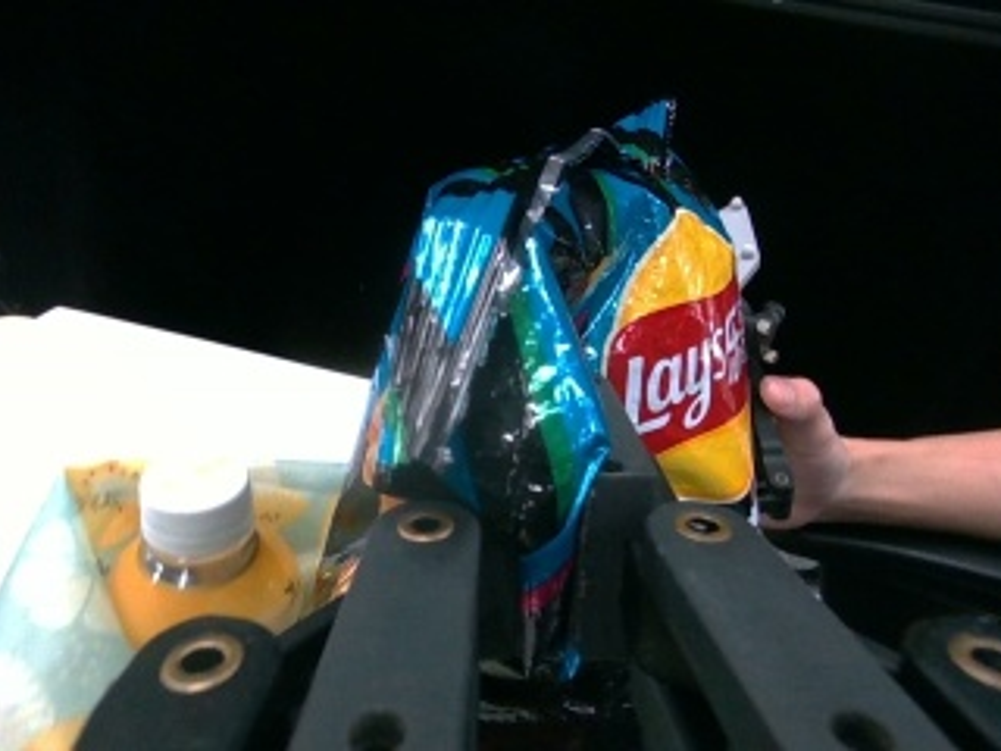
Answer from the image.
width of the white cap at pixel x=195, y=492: 3 centimetres
